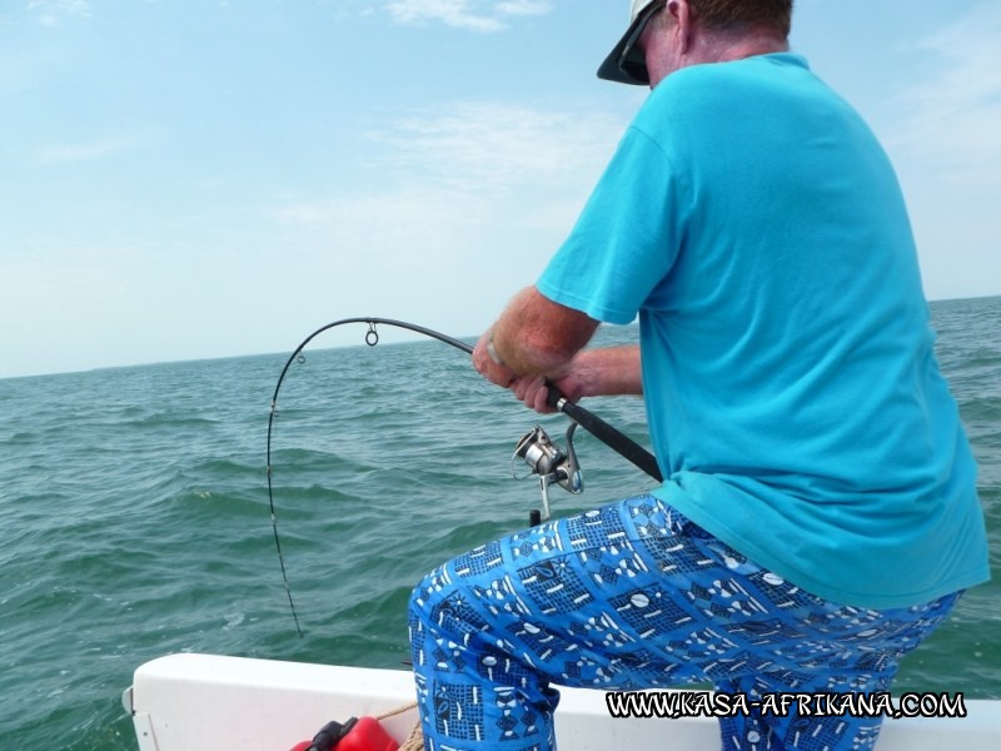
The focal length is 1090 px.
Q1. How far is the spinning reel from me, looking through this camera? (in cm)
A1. 183 centimeters

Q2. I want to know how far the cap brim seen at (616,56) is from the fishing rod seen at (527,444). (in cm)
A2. 69 centimeters

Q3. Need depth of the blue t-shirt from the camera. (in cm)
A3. 121 centimeters

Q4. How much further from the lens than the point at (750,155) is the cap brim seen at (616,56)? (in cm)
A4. 30 centimeters

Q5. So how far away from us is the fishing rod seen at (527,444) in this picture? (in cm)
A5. 188 centimeters

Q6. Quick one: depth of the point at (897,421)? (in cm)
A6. 122 centimeters

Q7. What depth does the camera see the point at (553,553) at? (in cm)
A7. 131 centimeters

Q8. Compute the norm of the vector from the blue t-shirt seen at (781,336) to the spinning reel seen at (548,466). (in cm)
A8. 69 centimeters

